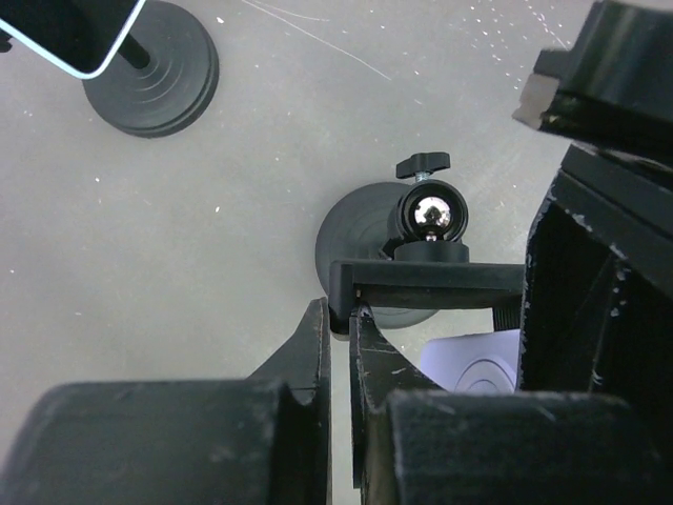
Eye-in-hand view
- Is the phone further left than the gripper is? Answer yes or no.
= yes
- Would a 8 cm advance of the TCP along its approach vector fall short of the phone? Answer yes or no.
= yes
